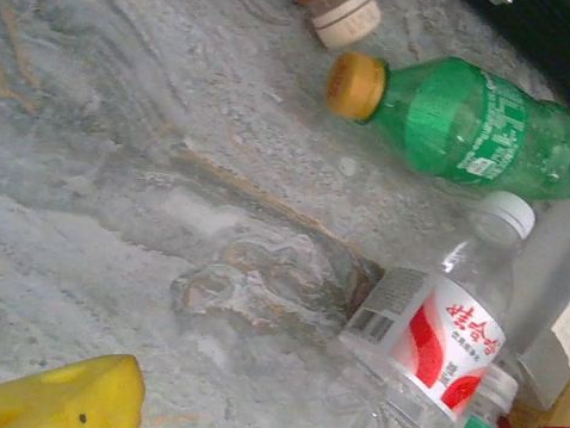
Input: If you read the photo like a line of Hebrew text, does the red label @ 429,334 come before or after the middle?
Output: Before
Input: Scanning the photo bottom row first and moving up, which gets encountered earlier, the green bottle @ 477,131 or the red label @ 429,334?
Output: The red label
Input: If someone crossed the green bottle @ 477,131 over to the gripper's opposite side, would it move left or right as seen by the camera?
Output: Left
